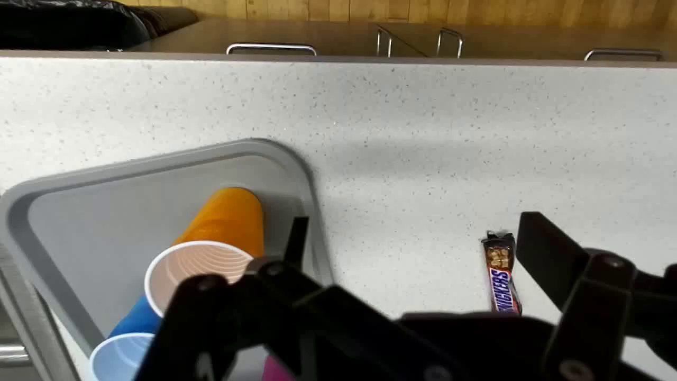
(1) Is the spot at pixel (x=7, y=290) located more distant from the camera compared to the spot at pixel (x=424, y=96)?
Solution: Yes
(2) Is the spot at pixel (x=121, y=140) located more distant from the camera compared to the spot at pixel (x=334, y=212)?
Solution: No
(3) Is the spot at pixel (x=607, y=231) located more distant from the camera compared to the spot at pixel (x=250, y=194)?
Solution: Yes
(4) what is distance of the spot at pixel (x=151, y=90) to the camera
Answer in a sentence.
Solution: It's 33.8 cm away.
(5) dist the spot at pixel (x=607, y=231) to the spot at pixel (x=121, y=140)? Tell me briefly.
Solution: roughly 53.7 cm
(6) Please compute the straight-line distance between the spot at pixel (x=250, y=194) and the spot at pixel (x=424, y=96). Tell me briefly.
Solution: Estimated: 19.5 cm.
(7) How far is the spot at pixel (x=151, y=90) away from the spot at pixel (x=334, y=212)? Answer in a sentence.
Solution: I'd say 20.8 cm.
